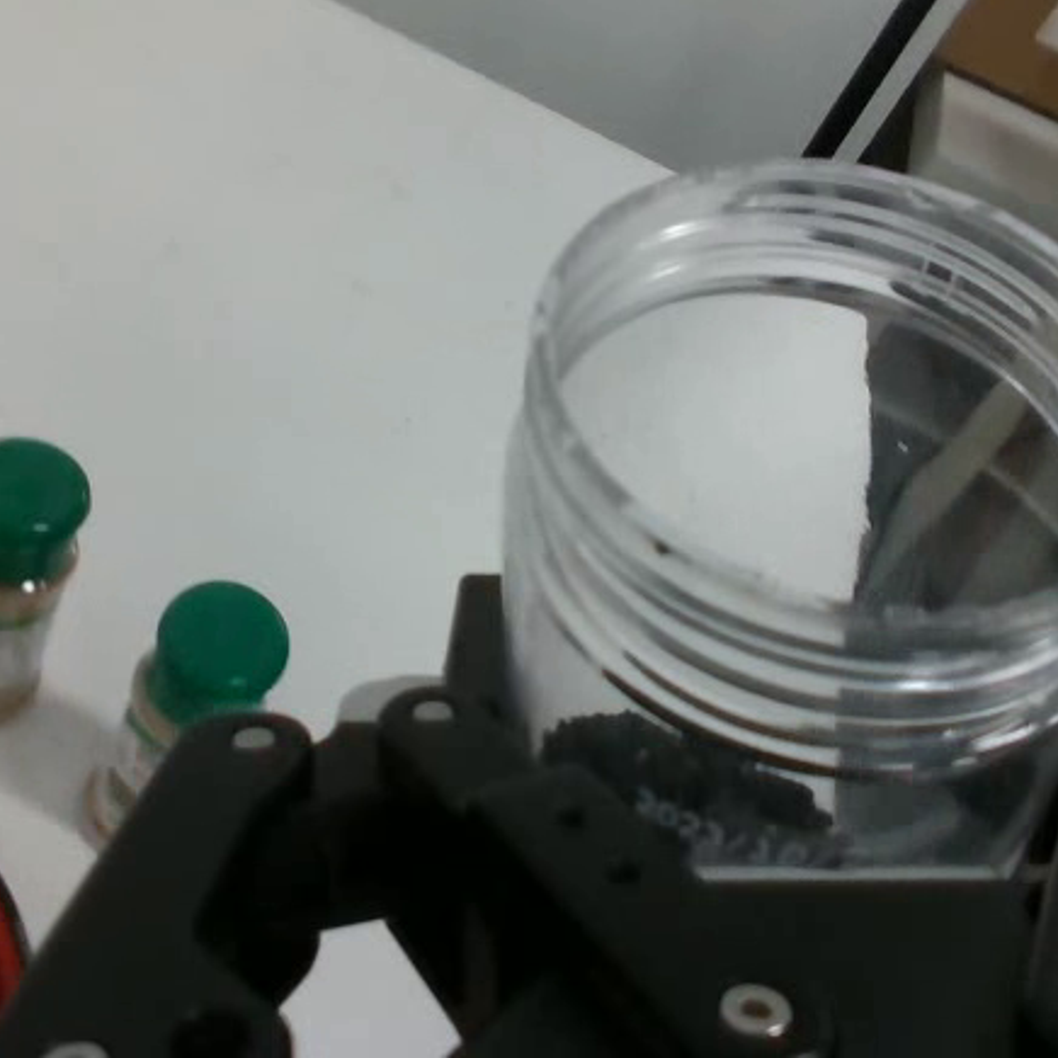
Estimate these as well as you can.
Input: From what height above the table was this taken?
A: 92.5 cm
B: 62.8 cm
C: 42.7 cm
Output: C: 42.7 cm
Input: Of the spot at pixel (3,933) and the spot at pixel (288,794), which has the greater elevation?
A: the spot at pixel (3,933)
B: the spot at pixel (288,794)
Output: B: the spot at pixel (288,794)
